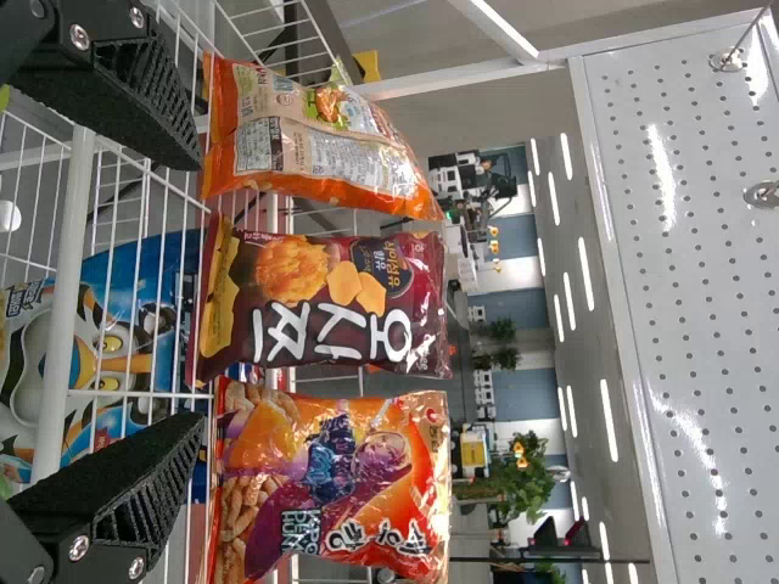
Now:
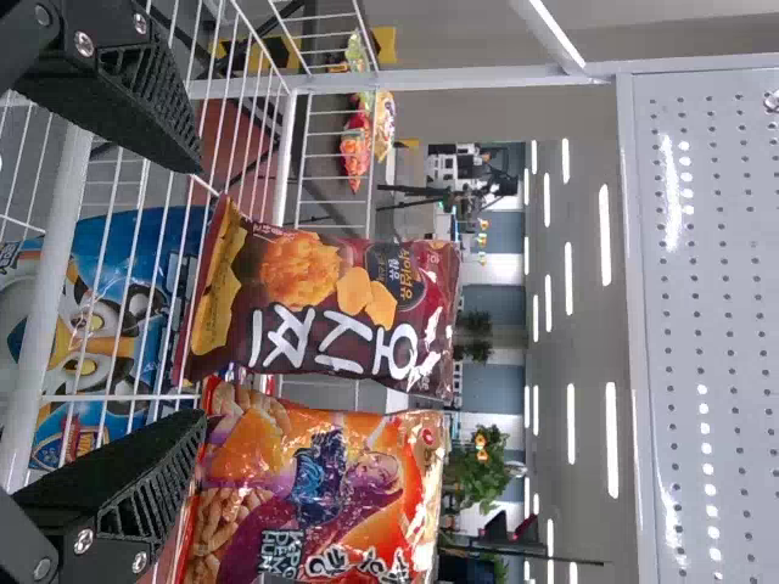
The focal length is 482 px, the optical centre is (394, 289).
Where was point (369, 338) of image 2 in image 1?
[363, 325]
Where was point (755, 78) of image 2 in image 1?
[697, 42]
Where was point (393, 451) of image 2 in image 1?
[398, 430]
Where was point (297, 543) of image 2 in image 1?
[315, 520]
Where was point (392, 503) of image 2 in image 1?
[402, 477]
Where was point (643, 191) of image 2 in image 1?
[606, 160]
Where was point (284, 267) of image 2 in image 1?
[276, 267]
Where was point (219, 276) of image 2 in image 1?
[219, 284]
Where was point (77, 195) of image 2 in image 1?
[81, 222]
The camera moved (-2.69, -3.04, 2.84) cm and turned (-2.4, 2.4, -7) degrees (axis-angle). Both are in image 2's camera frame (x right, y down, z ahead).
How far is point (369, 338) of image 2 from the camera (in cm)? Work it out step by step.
Match in image 1: (363, 325)
Lens distortion: small
With the camera's turn undone = (363, 325) rotated by (2.4, -2.4, 7) degrees = (340, 300)
Parallax in y = 300 - 338 = -38 px
Pixels from centre = 300 - 289 = 11 px
Depth = (focal length · move down - pixels from centre · move ahead) / parallax = (482 · (-3.04) - 11 · 2.84) / (-38) = (-1465.28 - 31.24) / (-38) = -1496.52 / (-38) = 39.4 cm
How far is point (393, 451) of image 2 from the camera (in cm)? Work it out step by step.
Match in image 1: (398, 430)
Lens distortion: small
With the camera's turn undone = (398, 430) rotated by (2.4, -2.4, 7) degrees = (362, 407)
Parallax in y = 407 - 451 = -44 px
Pixels from centre = 407 - 289 = 118 px
Depth = (focal length · move down - pixels from centre · move ahead) / parallax = (482 · (-3.04) - 118 · 2.84) / (-44) = (-1465.28 - 335.12) / (-44) = -1800.4 / (-44) = 40.9 cm
